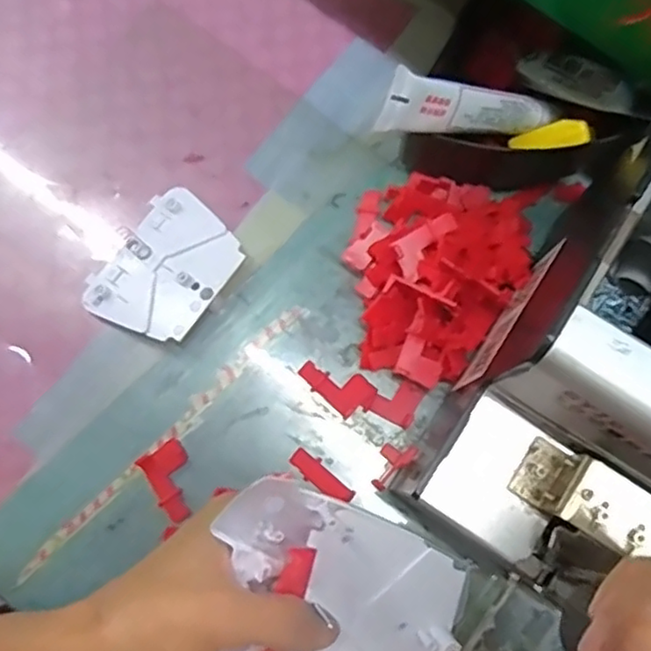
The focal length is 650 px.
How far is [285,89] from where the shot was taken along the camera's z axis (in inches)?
15.16

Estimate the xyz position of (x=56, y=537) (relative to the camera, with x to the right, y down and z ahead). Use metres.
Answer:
(-0.136, 0.107, 0.329)

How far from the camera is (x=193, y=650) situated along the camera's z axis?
24.4cm

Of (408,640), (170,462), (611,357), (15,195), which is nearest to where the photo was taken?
(611,357)

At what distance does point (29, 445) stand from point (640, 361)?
0.292 metres

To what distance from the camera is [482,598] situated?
0.327m

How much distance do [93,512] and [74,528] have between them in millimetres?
12

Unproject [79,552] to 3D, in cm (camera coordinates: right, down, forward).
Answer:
(-12.4, 11.4, 32.8)

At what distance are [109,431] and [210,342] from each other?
69 mm

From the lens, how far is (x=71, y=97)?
38.0 cm

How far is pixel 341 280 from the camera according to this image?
35.9cm

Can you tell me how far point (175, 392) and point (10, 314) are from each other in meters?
0.100

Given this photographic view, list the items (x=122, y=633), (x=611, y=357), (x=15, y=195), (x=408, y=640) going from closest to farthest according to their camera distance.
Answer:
(x=611, y=357) < (x=122, y=633) < (x=408, y=640) < (x=15, y=195)

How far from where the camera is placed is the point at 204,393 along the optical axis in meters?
0.345

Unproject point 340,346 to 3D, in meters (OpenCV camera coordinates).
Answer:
(0.008, 0.012, 0.352)

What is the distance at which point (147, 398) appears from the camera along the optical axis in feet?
1.126

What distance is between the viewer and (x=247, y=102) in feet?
1.258

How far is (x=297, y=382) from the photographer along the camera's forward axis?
0.346m

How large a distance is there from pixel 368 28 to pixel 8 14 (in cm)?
21.5

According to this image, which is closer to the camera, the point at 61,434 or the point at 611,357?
the point at 611,357

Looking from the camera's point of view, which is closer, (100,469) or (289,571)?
(289,571)

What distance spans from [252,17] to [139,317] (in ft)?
0.650

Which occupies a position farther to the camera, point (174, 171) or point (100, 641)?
point (174, 171)
